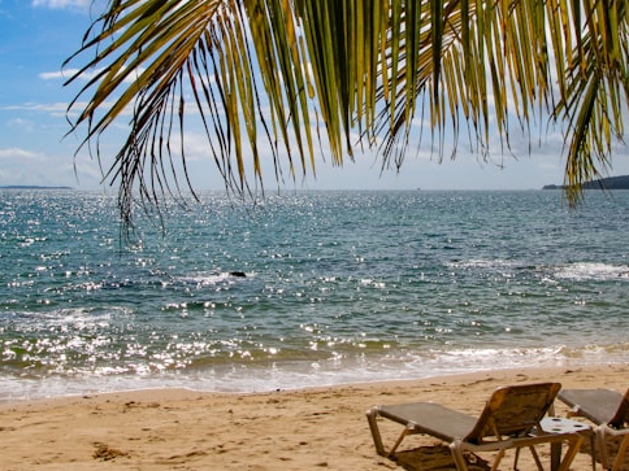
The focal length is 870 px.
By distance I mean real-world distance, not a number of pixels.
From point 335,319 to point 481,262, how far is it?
16735 millimetres

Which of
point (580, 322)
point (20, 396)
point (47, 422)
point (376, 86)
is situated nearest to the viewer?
point (376, 86)

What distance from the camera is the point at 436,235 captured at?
53.7m

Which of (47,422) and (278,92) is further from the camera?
(47,422)

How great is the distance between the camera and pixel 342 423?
8.78m

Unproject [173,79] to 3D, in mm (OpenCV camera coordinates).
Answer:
(-200, -222, 1232)

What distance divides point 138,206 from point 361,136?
13.9 inches

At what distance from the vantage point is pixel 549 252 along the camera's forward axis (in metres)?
41.5

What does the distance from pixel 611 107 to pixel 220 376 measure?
477 inches

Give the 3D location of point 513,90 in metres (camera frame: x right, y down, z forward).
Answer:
(0.43, -0.31, 1.85)

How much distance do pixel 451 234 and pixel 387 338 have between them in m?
37.7

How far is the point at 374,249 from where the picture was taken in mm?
43227

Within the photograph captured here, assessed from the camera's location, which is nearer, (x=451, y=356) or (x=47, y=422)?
(x=47, y=422)

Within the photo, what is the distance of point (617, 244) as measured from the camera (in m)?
46.8

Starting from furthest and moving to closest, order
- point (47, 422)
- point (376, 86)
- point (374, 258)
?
point (374, 258) > point (47, 422) > point (376, 86)

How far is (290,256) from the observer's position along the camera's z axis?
40473 millimetres

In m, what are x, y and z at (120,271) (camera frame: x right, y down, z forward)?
(-7.38, 1.35, 33.67)

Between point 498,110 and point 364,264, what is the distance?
34.4 metres

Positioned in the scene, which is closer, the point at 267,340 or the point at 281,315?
the point at 267,340

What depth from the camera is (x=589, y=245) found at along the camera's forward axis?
45876mm

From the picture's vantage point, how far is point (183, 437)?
850cm

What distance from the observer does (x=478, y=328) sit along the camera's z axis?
746 inches

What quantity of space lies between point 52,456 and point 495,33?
7.30 metres
